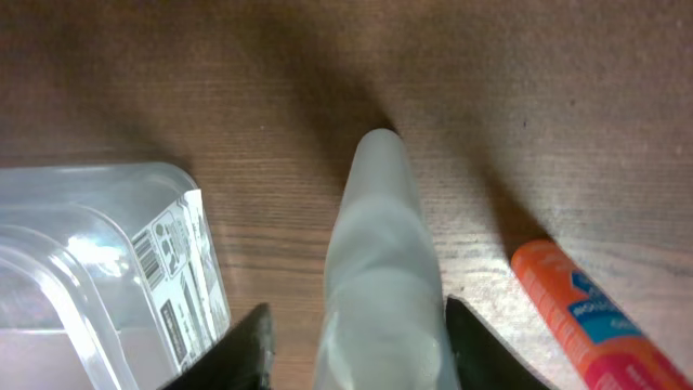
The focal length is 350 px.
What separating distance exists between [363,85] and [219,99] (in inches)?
2.75

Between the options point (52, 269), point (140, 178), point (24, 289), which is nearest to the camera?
point (52, 269)

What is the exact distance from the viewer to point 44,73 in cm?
17.0

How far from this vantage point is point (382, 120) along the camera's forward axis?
169mm

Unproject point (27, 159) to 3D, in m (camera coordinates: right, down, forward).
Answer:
(-0.171, -0.018, 0.188)

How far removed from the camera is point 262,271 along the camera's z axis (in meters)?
0.20

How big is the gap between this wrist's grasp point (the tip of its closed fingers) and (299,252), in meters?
0.11

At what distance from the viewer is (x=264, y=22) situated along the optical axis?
0.510ft

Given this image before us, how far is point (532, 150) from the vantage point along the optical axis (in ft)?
0.56

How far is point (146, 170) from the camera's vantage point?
0.595 feet

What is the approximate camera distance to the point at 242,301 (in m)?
0.21

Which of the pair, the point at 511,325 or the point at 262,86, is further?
the point at 511,325

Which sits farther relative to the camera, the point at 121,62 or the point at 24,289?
the point at 24,289

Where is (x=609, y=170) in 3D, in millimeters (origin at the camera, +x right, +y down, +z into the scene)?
(131, -11, 171)

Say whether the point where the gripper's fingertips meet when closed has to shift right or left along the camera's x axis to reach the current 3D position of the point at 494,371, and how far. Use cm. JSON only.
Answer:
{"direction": "right", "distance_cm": 2.6}

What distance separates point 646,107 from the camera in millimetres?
159

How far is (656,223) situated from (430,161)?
0.403ft

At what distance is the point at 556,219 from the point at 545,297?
46 millimetres

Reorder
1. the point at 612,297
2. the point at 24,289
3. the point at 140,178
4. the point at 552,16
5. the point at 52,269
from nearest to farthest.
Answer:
the point at 52,269, the point at 552,16, the point at 140,178, the point at 612,297, the point at 24,289

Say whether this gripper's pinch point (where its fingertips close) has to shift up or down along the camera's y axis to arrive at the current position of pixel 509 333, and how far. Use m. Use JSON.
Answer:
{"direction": "down", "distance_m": 0.050}

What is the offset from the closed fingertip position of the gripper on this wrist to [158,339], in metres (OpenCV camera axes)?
(-0.069, 0.020, 0.036)

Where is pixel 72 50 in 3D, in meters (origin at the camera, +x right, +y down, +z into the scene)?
(-0.129, -0.068, 0.165)

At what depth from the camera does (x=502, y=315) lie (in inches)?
8.16

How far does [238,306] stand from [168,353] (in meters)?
0.08

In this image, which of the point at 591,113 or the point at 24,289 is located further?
the point at 24,289

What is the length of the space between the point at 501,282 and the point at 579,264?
4.2 centimetres

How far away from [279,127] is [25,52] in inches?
4.97
